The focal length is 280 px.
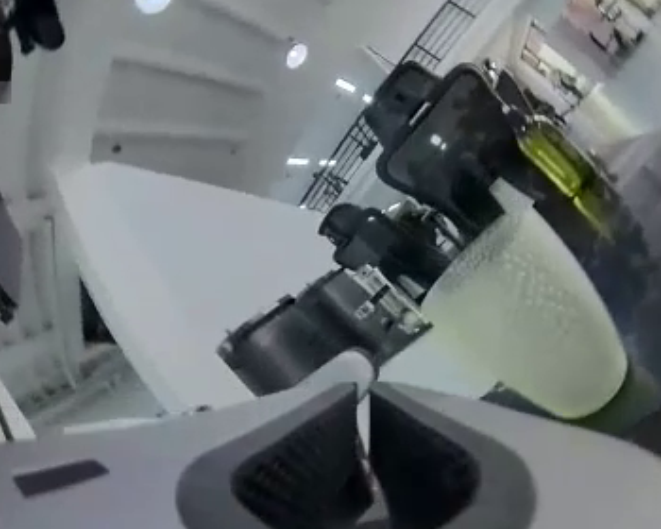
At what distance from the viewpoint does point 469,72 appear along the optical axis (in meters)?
0.733

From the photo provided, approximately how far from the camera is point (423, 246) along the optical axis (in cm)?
133.3

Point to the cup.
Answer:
(531,310)

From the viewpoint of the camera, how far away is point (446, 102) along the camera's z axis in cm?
79.1

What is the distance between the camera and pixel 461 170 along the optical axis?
2.976ft

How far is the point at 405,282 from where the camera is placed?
4.669 ft

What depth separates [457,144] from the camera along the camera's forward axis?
861 mm

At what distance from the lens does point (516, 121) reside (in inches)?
12.87
